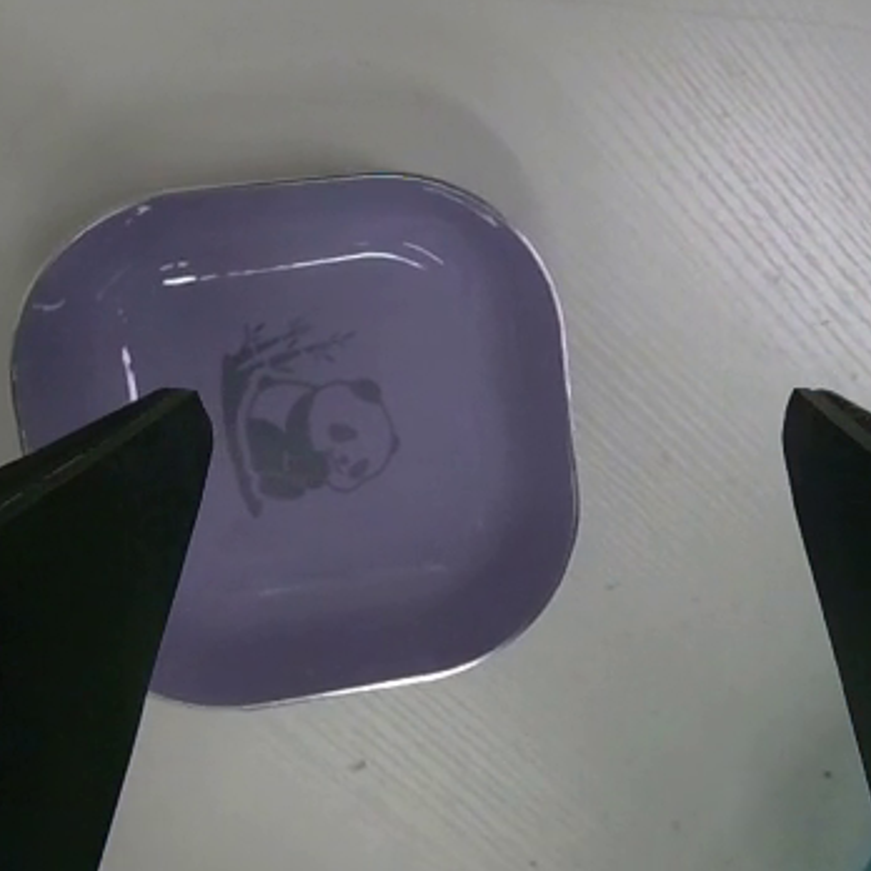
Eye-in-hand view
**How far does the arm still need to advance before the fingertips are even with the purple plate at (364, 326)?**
95 mm more.

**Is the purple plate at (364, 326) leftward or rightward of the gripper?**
left

